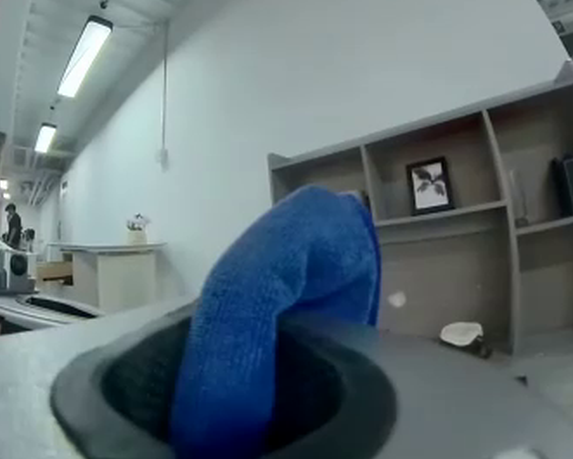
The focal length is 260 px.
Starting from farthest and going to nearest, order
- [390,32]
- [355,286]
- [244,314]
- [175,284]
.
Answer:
1. [175,284]
2. [390,32]
3. [355,286]
4. [244,314]

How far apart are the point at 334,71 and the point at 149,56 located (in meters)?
1.899

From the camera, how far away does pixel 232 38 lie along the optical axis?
3.848ft

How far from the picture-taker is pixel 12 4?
770 mm

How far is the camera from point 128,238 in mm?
1424

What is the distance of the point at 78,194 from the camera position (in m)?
2.861

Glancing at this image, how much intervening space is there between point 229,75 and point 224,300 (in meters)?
1.414

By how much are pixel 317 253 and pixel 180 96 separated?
1752 mm

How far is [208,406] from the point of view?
0.076 meters

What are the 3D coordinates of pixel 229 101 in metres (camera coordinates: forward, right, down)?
(1.199, -0.279, -0.651)

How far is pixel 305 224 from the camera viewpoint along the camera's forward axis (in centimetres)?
10.2

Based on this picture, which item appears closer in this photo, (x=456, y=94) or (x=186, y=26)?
(x=456, y=94)

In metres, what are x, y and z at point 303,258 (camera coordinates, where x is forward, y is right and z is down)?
(0.100, 0.006, 0.011)

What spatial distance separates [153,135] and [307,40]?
132.1cm

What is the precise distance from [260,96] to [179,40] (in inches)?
43.38

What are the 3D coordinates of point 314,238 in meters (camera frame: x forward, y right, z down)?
(0.103, 0.011, 0.003)

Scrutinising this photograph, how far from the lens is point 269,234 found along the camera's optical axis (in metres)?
0.096

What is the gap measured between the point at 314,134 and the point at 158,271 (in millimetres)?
1311

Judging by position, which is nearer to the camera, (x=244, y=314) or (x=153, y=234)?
(x=244, y=314)

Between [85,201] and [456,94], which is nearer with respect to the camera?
[456,94]

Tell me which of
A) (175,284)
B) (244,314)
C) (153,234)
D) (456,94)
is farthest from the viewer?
(153,234)

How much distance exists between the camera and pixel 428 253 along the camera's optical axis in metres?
0.734

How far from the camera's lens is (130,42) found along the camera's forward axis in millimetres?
1740
